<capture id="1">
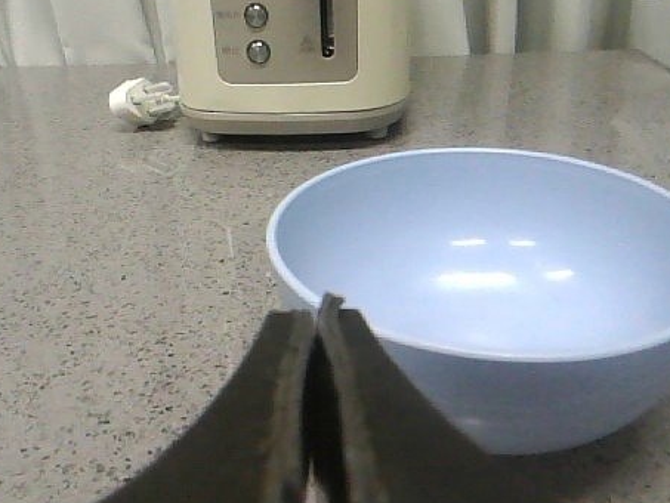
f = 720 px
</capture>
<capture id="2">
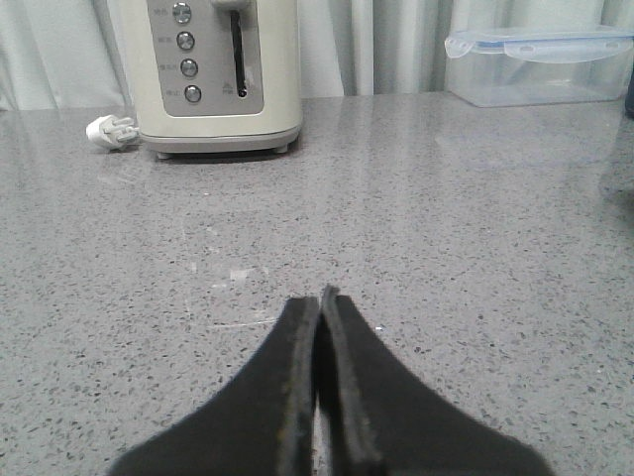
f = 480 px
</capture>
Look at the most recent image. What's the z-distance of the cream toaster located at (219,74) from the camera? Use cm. 39.8 centimeters
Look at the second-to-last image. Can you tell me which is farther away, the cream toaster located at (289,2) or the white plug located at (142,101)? the white plug
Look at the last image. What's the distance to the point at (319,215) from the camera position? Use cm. 33.9 centimeters
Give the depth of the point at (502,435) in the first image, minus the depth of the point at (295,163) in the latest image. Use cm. -25.0 centimeters
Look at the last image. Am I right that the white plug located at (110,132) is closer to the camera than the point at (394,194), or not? no
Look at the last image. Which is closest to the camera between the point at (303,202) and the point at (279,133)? the point at (303,202)
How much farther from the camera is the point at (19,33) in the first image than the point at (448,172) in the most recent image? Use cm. 25.6 centimeters
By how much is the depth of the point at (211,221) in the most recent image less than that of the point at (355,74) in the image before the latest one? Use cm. 8.7 centimeters
